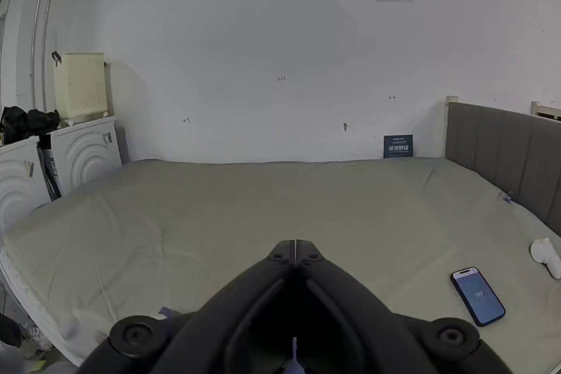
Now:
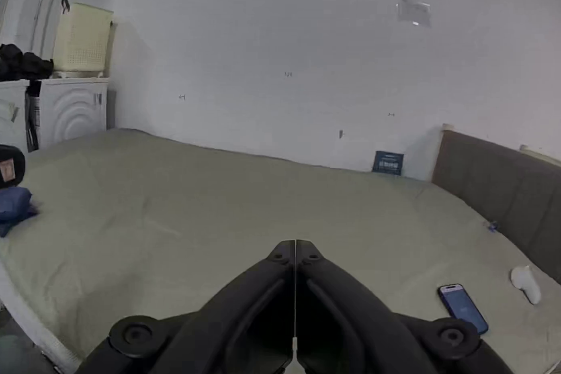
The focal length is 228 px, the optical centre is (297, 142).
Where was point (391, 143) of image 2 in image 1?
[397, 126]
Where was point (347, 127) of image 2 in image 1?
[349, 119]
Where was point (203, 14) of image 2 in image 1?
[188, 37]
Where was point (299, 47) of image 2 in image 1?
[287, 50]
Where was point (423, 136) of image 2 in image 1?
[428, 113]
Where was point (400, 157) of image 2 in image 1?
[410, 138]
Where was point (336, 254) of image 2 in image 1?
[344, 253]
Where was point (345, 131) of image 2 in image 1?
[348, 123]
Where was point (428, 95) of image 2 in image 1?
[425, 70]
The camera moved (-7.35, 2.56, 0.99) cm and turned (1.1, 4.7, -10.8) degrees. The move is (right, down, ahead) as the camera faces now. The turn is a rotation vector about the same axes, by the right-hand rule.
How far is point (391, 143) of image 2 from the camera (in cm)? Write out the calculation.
Match in image 1: (397, 126)
Lens distortion: too large to triangulate
Estimated depth ≈ 126.0 cm
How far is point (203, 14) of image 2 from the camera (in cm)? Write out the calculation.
Match in image 1: (188, 37)
Lens distortion: too large to triangulate
Estimated depth ≈ 118.8 cm
